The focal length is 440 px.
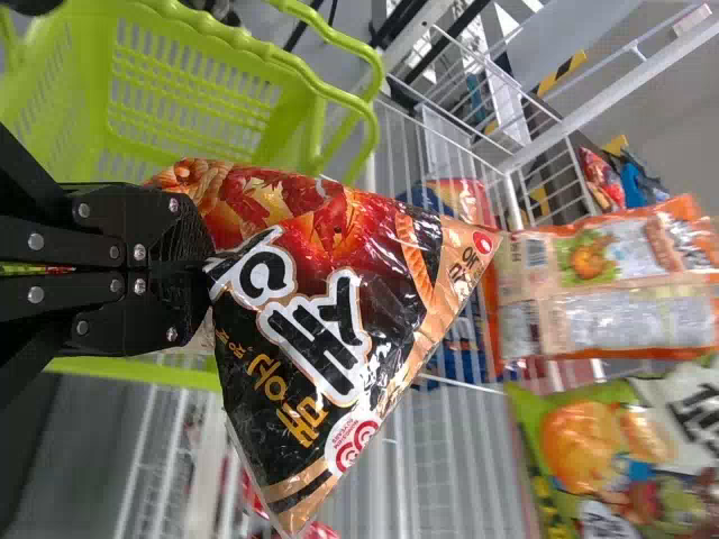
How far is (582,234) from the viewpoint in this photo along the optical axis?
440 mm

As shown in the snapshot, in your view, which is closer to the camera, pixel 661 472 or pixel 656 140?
pixel 661 472

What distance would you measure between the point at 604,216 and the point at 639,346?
13.7 cm

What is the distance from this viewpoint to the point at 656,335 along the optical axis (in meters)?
0.39

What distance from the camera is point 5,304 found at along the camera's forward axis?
9.0cm

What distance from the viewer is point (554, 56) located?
2.24m

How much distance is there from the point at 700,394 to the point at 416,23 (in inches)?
16.78

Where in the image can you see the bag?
(327, 304)

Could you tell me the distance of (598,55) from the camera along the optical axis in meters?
2.02

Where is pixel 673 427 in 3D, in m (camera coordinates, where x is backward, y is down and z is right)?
(-0.339, 0.124, 0.239)

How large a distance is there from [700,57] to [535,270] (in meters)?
1.76

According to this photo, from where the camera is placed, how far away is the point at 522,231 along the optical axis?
461 millimetres

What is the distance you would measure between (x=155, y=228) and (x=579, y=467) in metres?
0.37

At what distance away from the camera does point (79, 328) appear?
0.11 m

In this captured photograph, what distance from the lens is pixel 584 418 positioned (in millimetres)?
371

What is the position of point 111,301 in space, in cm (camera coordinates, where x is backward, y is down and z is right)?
(-11.9, 0.9, -6.8)

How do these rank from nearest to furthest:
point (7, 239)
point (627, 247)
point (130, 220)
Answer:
point (7, 239) → point (130, 220) → point (627, 247)

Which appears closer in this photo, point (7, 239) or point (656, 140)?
point (7, 239)
